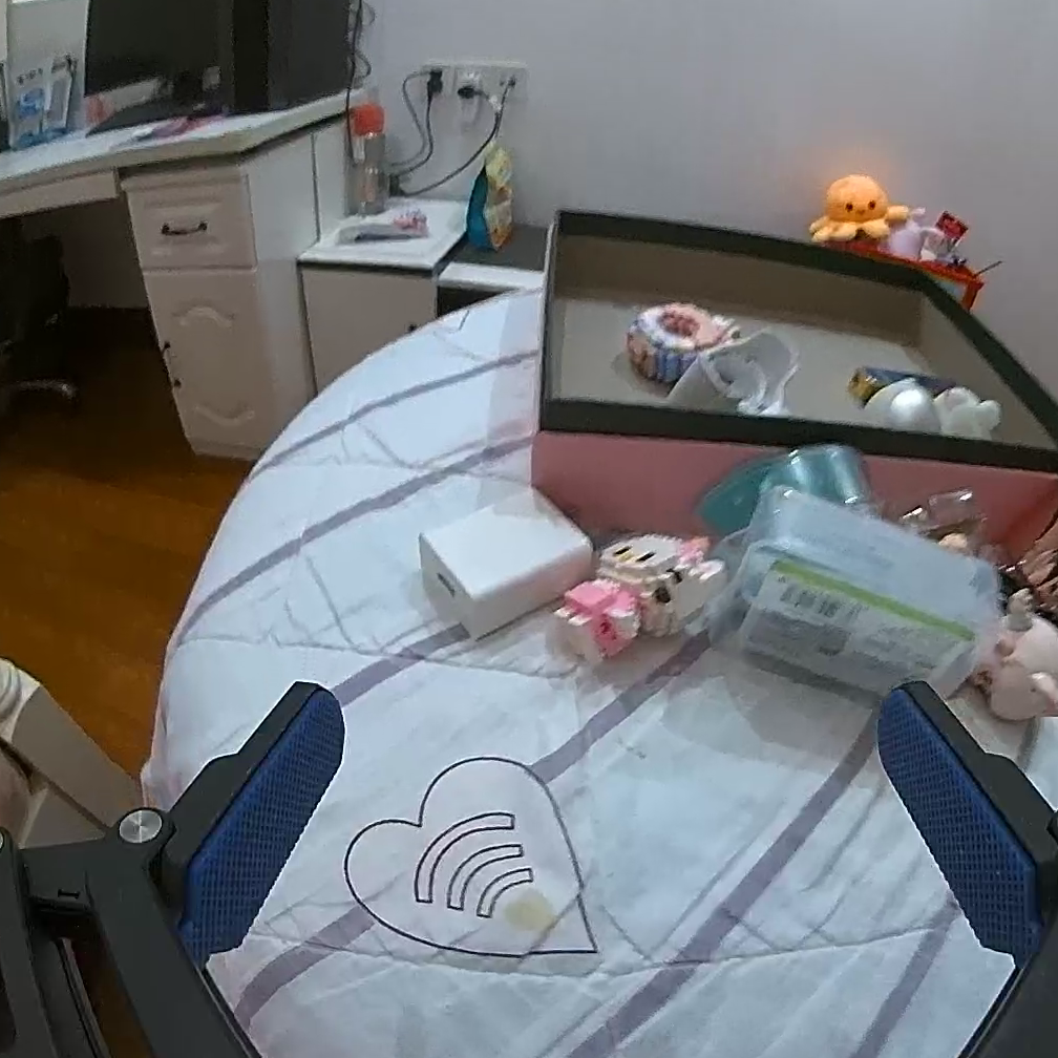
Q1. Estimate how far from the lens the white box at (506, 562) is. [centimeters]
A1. 21.5 centimeters

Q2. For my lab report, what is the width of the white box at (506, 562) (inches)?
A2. 2.3 inches

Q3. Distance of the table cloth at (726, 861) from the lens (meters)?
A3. 0.162 meters

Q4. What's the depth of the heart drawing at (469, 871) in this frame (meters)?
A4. 0.151 meters

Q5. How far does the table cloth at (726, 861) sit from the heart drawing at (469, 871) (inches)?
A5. 2.8 inches

